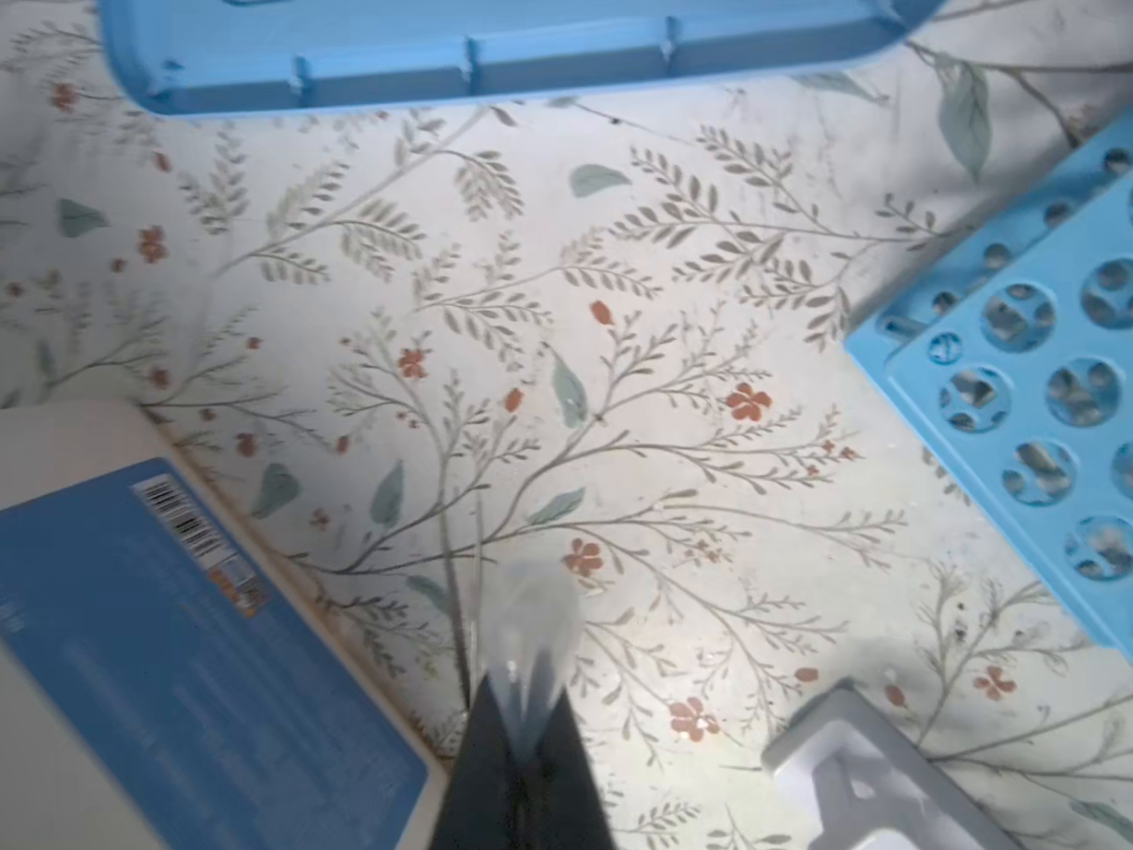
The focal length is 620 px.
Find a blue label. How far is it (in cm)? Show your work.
Location: (208, 698)
Endpoints: (102, 760), (292, 608)
Apparent size = sqrt((292 - 102)^2 + (760 - 608)^2) = 243 px
Real size: about 9.1 cm
Distance from the camera = focal length * real size / apparent size = 620 * 9.1 / 243 = 23.2 cm
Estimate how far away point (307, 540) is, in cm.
29.6
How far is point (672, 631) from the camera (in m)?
0.254
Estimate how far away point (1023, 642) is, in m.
0.220
